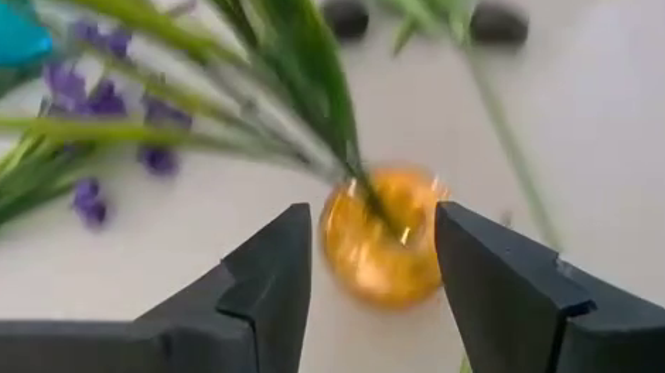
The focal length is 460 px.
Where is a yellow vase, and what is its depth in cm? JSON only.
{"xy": [384, 238], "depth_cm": 21.0}
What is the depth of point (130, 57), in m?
0.38
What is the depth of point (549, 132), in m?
0.34
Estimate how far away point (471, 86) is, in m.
0.36
